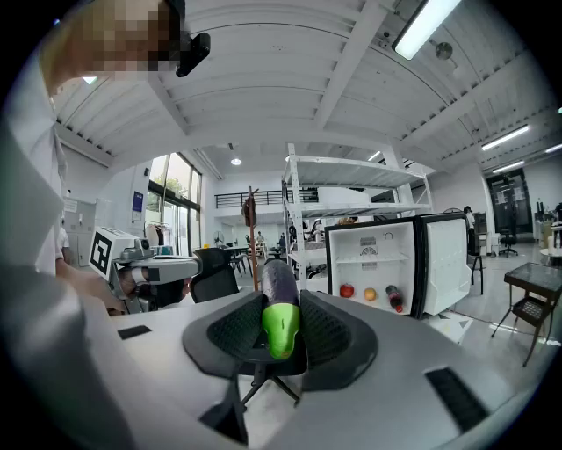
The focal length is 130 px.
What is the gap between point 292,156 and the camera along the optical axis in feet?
3.344

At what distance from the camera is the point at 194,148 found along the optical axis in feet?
5.406

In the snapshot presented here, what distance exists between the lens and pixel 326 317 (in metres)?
0.065

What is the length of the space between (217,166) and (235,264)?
4.679m

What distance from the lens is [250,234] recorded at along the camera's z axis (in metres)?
1.172

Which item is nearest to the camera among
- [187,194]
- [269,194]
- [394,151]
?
[394,151]

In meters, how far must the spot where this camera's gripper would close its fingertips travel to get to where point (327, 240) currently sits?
0.560

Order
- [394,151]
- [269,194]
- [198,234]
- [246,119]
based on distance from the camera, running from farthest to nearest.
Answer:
1. [269,194]
2. [198,234]
3. [394,151]
4. [246,119]

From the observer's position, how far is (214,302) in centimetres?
7.2

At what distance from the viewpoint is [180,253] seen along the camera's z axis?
13.389ft

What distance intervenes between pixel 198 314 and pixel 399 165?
2.841 m

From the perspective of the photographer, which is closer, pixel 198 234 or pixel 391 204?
pixel 391 204

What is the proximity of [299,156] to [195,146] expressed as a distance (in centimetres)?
167.5

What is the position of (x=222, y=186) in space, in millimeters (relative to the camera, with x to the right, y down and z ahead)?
(-3094, -1992, 6495)

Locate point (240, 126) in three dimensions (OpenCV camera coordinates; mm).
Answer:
(-566, -1351, 1531)

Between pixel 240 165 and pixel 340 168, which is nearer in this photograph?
pixel 340 168

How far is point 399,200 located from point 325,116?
1.769 meters

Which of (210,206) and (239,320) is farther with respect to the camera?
(210,206)

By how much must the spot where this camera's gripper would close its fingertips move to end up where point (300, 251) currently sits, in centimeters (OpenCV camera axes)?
(14.9, 14.8, 85.6)

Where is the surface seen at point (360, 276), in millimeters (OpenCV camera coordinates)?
(467, 306, 688)

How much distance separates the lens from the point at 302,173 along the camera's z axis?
1300 millimetres

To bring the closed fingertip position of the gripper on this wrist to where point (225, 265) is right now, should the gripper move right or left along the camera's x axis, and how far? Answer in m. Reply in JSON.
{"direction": "left", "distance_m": 0.425}

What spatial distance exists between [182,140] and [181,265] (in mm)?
2229

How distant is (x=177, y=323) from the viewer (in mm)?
40

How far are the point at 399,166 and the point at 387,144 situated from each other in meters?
0.461

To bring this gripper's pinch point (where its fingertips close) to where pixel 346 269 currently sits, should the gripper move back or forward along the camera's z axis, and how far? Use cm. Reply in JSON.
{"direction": "forward", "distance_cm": 62.9}

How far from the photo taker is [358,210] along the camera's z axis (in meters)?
1.182
